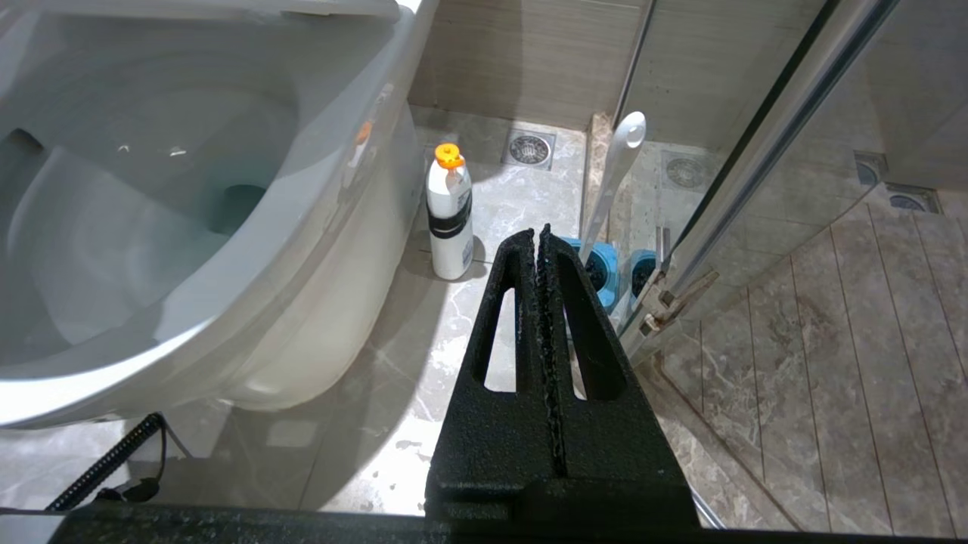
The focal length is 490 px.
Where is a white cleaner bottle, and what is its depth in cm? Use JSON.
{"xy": [449, 214], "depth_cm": 63.5}
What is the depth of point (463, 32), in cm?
82.0
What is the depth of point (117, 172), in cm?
52.3
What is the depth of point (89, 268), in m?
0.489
